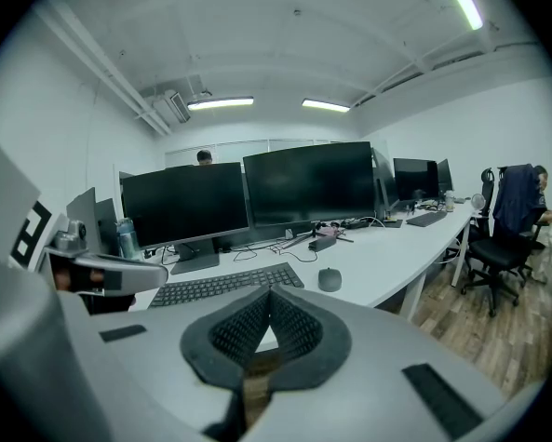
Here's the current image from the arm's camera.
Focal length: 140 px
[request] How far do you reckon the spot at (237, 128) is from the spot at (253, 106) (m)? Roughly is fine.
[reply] Going straight from the spot at (237, 128) to the spot at (253, 106) covers 0.7 m.
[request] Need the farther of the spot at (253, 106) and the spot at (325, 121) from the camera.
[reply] Of the spot at (253, 106) and the spot at (325, 121), the one sitting further away is the spot at (325, 121).
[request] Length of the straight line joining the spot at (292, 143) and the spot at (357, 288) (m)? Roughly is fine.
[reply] The 3D distance between the spot at (292, 143) and the spot at (357, 288) comes to 3.5 m.
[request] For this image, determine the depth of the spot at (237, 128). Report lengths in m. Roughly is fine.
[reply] The spot at (237, 128) sits 2.8 m from the camera.
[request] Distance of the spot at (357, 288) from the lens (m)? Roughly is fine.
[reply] Measured from the camera, the spot at (357, 288) is 0.3 m away.
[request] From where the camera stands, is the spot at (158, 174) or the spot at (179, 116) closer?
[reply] Out of the spot at (158, 174) and the spot at (179, 116), closest to the camera is the spot at (158, 174).
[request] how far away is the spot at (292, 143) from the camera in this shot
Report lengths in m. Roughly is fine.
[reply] The depth at the spot at (292, 143) is 3.1 m.
